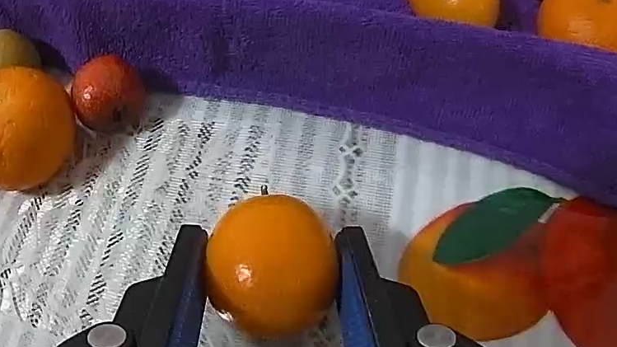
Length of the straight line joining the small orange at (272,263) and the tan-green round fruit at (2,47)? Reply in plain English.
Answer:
Around 12.0 cm.
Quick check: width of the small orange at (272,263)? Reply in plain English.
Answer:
It measures about 2.7 cm.
